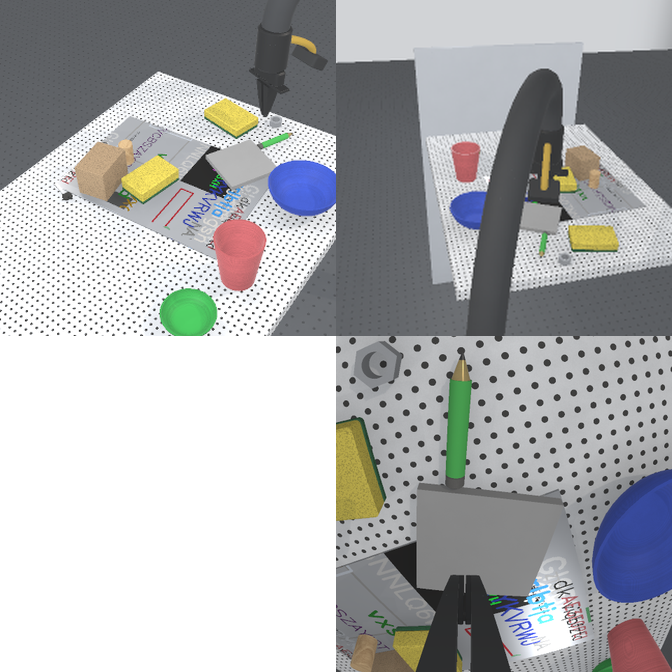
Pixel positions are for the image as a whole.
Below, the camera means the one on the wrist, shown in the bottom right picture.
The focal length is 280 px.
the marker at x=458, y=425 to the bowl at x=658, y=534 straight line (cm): 21
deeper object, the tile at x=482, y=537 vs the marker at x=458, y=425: tile
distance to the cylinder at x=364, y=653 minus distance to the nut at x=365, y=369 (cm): 14
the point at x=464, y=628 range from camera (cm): 30
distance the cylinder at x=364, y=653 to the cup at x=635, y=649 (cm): 34
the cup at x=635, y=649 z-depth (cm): 30
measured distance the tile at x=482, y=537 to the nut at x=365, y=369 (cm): 15
